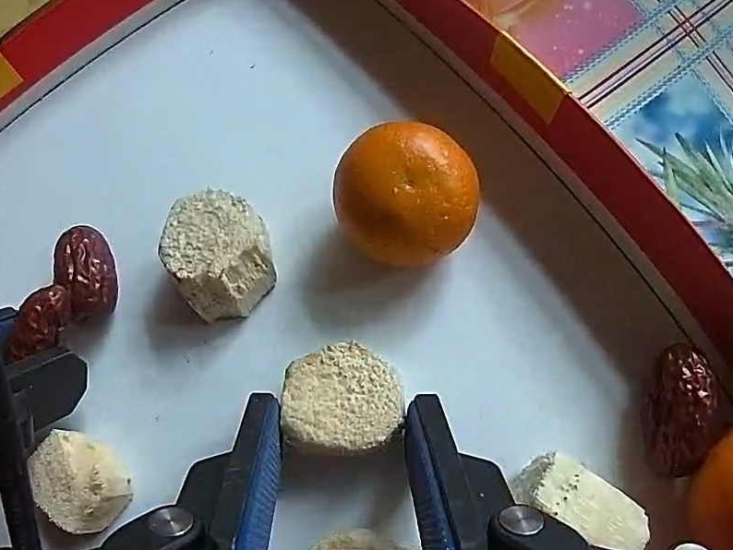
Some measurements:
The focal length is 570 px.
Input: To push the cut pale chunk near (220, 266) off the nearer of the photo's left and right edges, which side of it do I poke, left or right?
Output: right
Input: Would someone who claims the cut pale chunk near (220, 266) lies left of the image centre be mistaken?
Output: no
